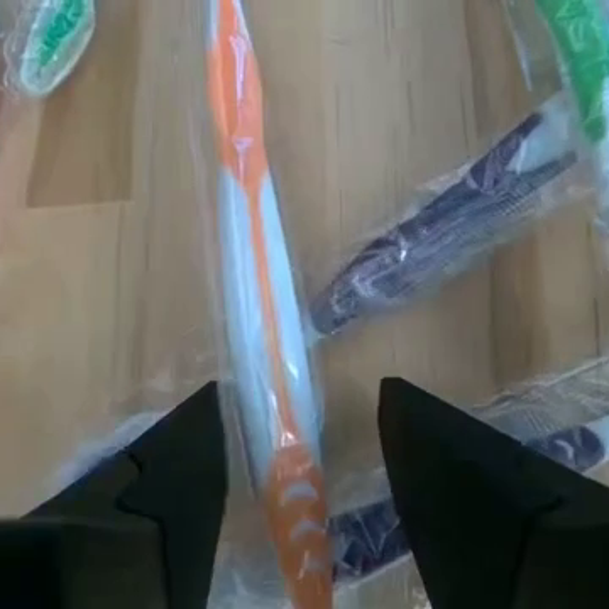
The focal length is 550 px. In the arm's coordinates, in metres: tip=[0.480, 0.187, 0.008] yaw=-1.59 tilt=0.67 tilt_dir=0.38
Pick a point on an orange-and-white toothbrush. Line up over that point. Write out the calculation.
Orange-and-white toothbrush: at (263, 322)
Where the gripper would land: (315, 397)
Error right in the picture ~ -0.005 m
Error up in the picture ~ 0.012 m
Picture right, in the arm's axes = (cos(yaw), sin(yaw)) = (cos(-1.59), sin(-1.59)) = (-0.019, -1.000)
Picture up, in the arm's axes = (-sin(yaw), cos(yaw)) = (1.000, -0.019)
Move = error right * picture right + error up * picture up = -0.005 * (-0.019, -1.000) + 0.012 * (1.000, -0.019) = (0.012, 0.005) m
Target = tip + move = (0.480, 0.187) + (0.012, 0.005) = (0.492, 0.192) m
Length of the move = sqrt(0.012**2 + 0.005**2) = 0.013 m
Lined up before the move (within 0.02 m)? 0.013 < 0.02, so yes
